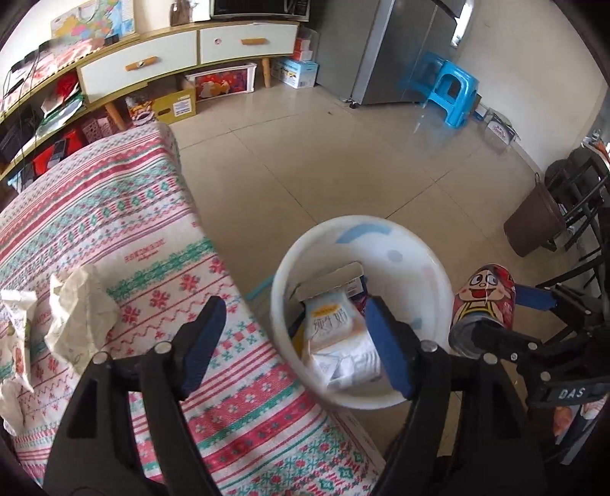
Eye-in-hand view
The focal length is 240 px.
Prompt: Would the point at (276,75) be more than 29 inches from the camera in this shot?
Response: yep

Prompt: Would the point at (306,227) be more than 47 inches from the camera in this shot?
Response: nope

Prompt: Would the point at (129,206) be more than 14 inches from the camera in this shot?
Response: nope

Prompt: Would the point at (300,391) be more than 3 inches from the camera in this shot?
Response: yep

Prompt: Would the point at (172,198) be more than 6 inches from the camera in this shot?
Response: yep

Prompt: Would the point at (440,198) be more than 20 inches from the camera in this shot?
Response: yep

